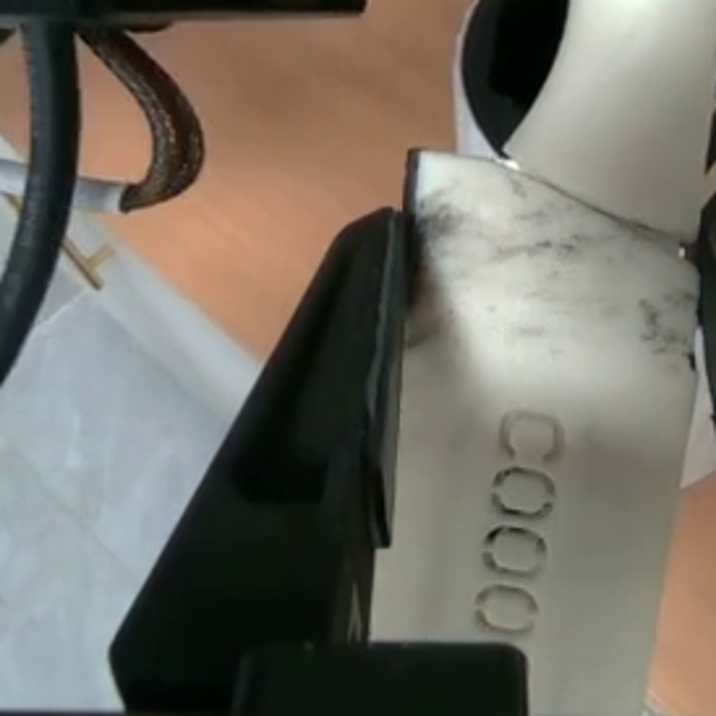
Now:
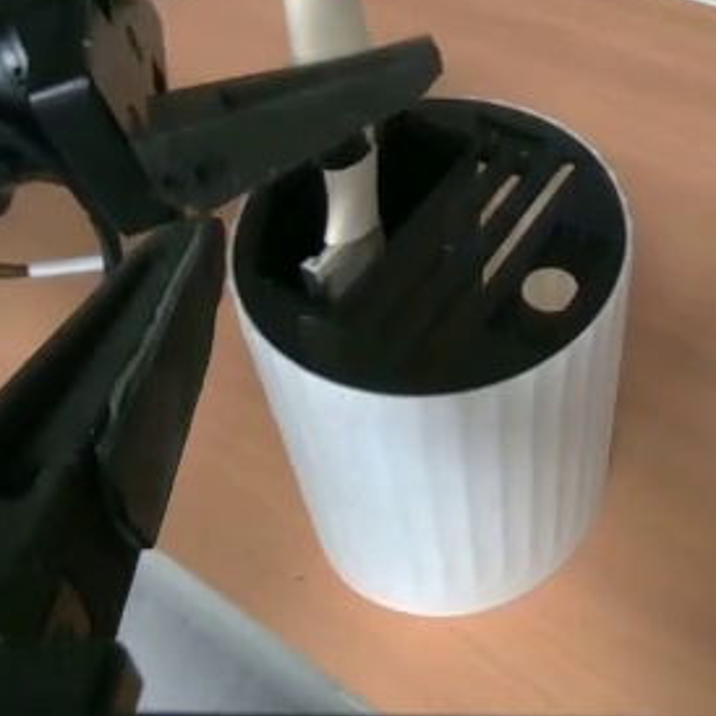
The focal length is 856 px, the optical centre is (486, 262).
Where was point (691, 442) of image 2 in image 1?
out of view
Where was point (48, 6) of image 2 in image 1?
out of view
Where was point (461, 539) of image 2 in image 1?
hidden
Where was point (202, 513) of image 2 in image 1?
hidden
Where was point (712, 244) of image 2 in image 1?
out of view
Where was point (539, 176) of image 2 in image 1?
out of view
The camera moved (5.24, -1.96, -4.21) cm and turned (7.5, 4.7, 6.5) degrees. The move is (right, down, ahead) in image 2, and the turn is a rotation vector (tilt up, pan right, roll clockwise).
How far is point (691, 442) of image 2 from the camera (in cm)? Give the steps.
Match in image 1: out of view, so can't triangulate
Depth by eye ~ 48.0 cm
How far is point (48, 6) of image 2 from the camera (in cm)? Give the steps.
Match in image 1: out of view, so can't triangulate
Depth by eye ~ 22.8 cm
